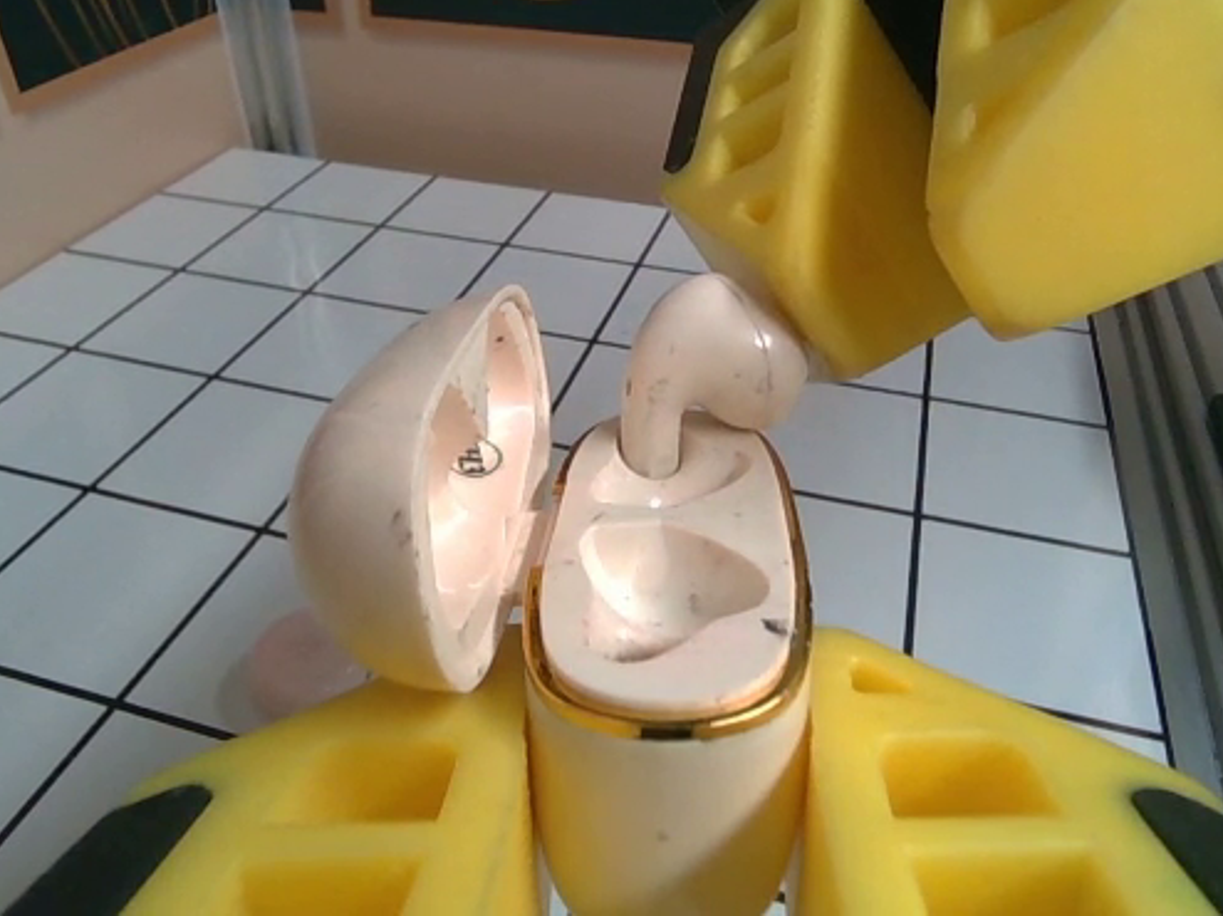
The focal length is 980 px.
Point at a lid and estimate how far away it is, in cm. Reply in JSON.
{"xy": [422, 464], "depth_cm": 7.3}
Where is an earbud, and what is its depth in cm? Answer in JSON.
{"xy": [714, 352], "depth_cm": 9.4}
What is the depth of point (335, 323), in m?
0.618
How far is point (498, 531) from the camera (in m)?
0.087
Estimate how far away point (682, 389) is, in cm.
9.4
